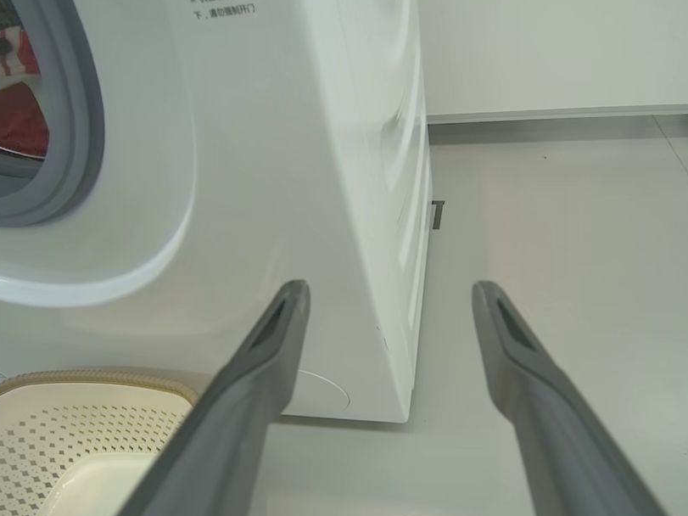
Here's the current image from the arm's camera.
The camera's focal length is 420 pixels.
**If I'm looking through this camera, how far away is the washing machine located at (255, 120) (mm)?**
211

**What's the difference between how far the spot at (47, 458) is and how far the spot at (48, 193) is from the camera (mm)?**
155

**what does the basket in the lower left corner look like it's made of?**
plastic

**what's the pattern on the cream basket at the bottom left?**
it's covered in rows of small holes.

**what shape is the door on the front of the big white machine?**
round

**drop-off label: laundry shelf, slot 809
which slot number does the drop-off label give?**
the label says slot 809.

